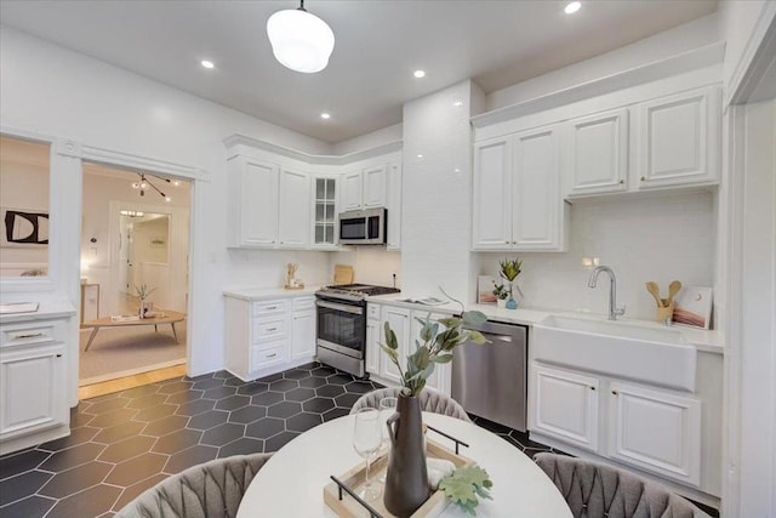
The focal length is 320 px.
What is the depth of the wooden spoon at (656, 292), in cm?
245.1
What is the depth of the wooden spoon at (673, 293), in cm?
237.5
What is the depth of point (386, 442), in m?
1.144
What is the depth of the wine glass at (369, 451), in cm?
92.8
